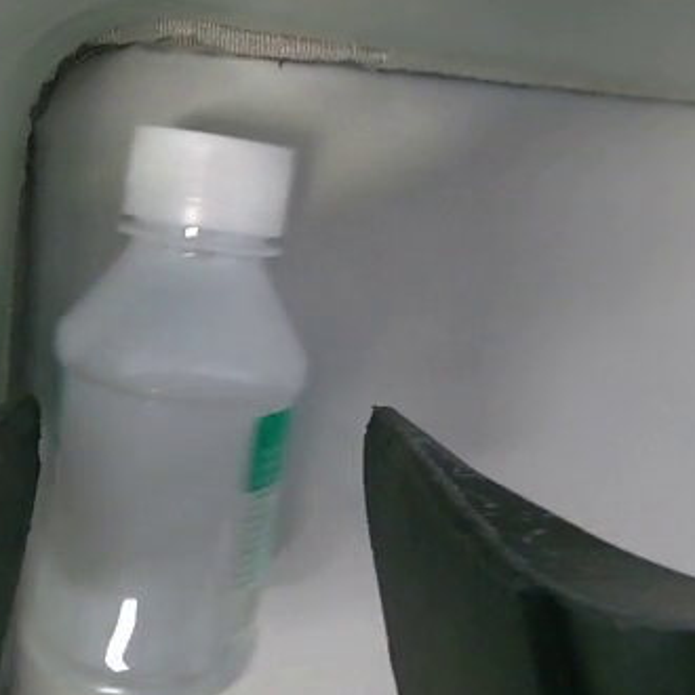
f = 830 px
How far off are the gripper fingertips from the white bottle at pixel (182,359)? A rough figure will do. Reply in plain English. The straight-line distance between the gripper tips and the white bottle at pixel (182,359) is 2 cm.
